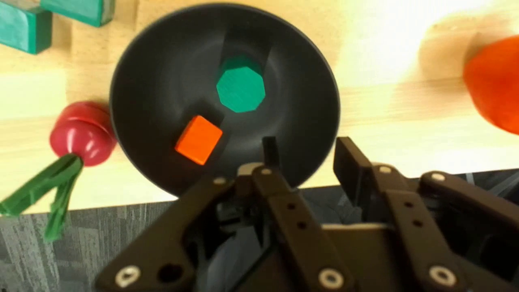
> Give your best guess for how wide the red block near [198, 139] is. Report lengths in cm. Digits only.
3.2
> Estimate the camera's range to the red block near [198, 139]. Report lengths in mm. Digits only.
273
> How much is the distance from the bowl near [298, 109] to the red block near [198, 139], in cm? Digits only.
9.4
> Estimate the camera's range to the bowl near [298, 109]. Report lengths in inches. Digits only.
10.6
